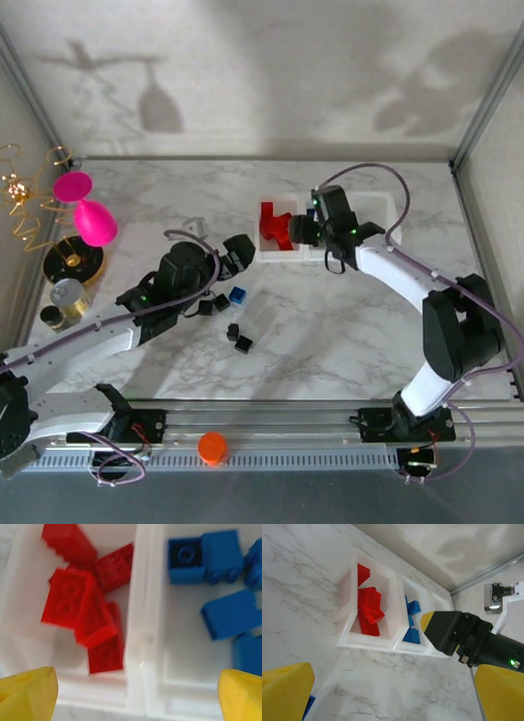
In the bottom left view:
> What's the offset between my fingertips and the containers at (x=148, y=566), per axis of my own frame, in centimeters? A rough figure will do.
Right by 1 centimeter / up by 2 centimeters / forward by 9 centimeters
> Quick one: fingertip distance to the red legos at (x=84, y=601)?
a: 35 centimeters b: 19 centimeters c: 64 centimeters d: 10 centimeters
d
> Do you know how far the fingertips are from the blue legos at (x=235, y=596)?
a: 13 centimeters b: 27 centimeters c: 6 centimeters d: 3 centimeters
a
